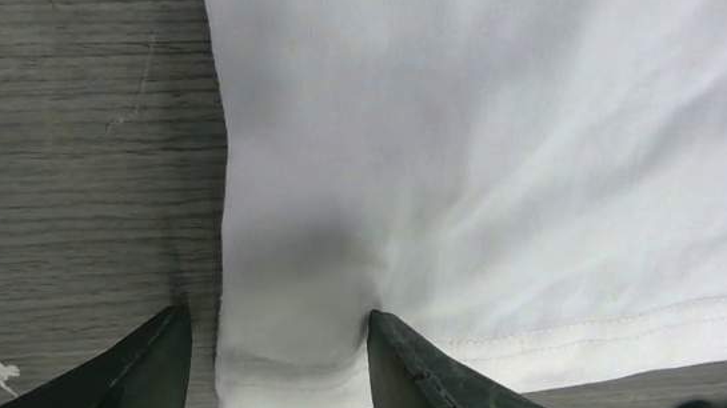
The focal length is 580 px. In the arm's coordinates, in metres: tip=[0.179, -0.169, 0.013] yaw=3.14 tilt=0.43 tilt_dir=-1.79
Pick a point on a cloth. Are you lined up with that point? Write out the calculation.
Cloth: at (539, 110)
Spot straight below the gripper: (273, 318)
Error right in the picture ≈ 0.060 m
Error up in the picture ≈ 0.054 m
Picture right, in the arm's axes = (cos(yaw), sin(yaw)) = (cos(3.14), sin(3.14)) = (-1.000, 0.002)
Picture up, in the arm's axes = (-sin(yaw), cos(yaw)) = (-0.002, -1.000)
Move = error right * picture right + error up * picture up = 0.060 * (-1.000, 0.002) + 0.054 * (-0.002, -1.000) = (-0.060, -0.054) m
Target = tip + move = (0.179, -0.169) + (-0.060, -0.054) = (0.119, -0.223) m
Distance to move = sqrt((-0.060)^2 + (-0.054)^2) = 0.081 m
Lined up (within 0.02 m)? 0.081 >= 0.02, so no
